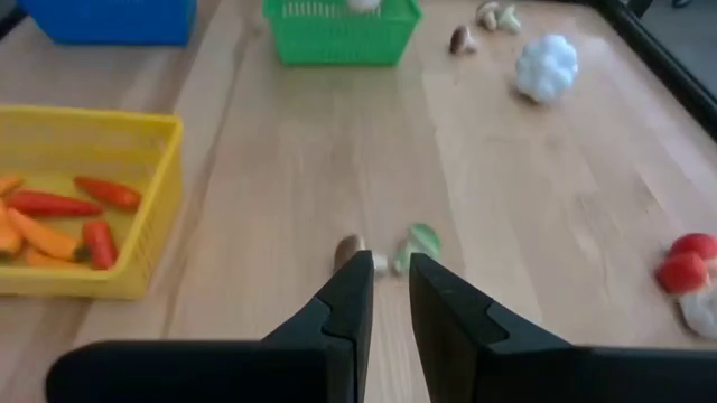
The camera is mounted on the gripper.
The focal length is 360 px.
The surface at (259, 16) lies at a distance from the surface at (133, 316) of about 36.8 centimetres.
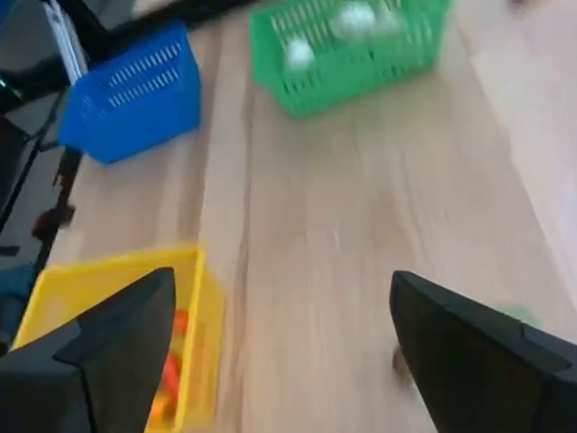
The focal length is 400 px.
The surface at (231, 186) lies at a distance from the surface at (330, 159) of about 8.9 centimetres.
